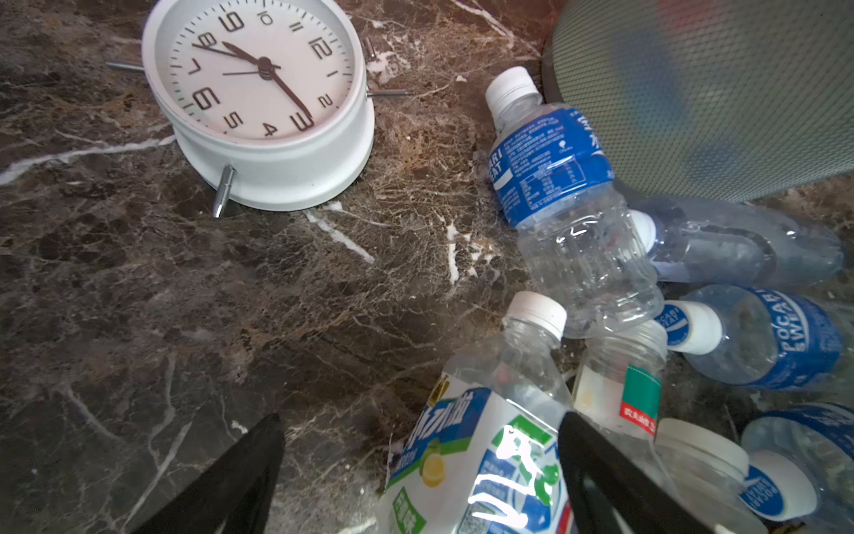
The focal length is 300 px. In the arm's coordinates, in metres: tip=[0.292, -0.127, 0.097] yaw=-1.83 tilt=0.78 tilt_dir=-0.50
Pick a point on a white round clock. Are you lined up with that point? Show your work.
White round clock: at (256, 67)
Where the gripper would land if lowered straight down: (381, 394)
Error right in the picture: about -0.075 m
Error up in the picture: about 0.156 m
Picture right, in the arm's axes = (cos(yaw), sin(yaw)) = (cos(-1.83), sin(-1.83)) = (-0.256, -0.967)
Picture up, in the arm's axes = (-sin(yaw), cos(yaw)) = (0.967, -0.256)
Move = error right * picture right + error up * picture up = -0.075 * (-0.256, -0.967) + 0.156 * (0.967, -0.256) = (0.170, 0.033) m
Target = tip + move = (0.292, -0.127) + (0.170, 0.033) = (0.462, -0.094) m
Distance to move = sqrt(0.170^2 + 0.033^2) = 0.173 m
Lined up (within 0.02 m)? 0.173 >= 0.02, so no
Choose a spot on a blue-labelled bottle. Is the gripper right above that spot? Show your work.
Blue-labelled bottle: at (760, 338)
Where the gripper would land if lowered straight down: (381, 394)
Error right in the picture: about 0.214 m
Error up in the picture: about 0.028 m
Picture right, in the arm's axes = (cos(yaw), sin(yaw)) = (cos(-1.83), sin(-1.83)) = (-0.256, -0.967)
Picture up, in the arm's axes = (-sin(yaw), cos(yaw)) = (0.967, -0.256)
Move = error right * picture right + error up * picture up = 0.214 * (-0.256, -0.967) + 0.028 * (0.967, -0.256) = (-0.028, -0.214) m
Target = tip + move = (0.292, -0.127) + (-0.028, -0.214) = (0.264, -0.341) m
Distance to move = sqrt((-0.028)^2 + (-0.214)^2) = 0.216 m
Lined up (within 0.02 m)? 0.216 >= 0.02, so no
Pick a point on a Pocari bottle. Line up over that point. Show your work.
Pocari bottle: at (565, 208)
Where the gripper would land if lowered straight down: (381, 394)
Error right in the picture: about 0.091 m
Error up in the picture: about 0.093 m
Picture right, in the arm's axes = (cos(yaw), sin(yaw)) = (cos(-1.83), sin(-1.83)) = (-0.256, -0.967)
Picture up, in the arm's axes = (-sin(yaw), cos(yaw)) = (0.967, -0.256)
Move = error right * picture right + error up * picture up = 0.091 * (-0.256, -0.967) + 0.093 * (0.967, -0.256) = (0.067, -0.112) m
Target = tip + move = (0.292, -0.127) + (0.067, -0.112) = (0.359, -0.239) m
Distance to move = sqrt(0.067^2 + (-0.112)^2) = 0.131 m
Lined up already (within 0.02 m)? 0.131 >= 0.02, so no
